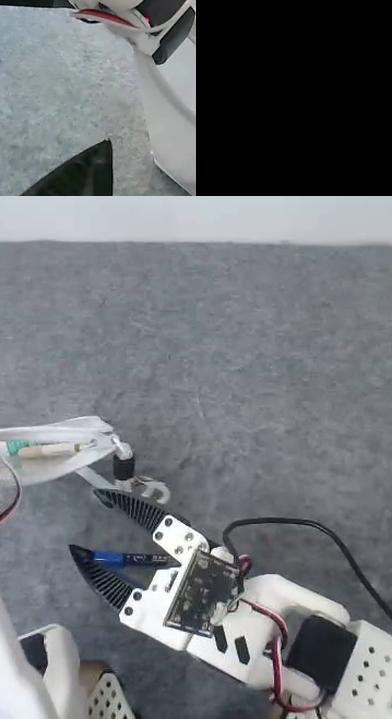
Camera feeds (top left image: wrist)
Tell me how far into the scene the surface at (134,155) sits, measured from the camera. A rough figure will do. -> 36 centimeters.
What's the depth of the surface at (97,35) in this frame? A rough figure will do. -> 53 centimeters.
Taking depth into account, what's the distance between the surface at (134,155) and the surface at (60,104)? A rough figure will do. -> 10 centimeters.
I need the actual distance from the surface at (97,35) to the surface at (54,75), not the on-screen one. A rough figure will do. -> 12 centimeters.
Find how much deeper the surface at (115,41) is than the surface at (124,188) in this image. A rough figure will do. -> 20 centimeters.
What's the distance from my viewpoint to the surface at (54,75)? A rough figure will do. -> 44 centimeters.
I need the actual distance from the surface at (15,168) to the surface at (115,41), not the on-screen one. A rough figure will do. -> 26 centimeters.
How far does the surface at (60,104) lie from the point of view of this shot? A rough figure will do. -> 40 centimeters.
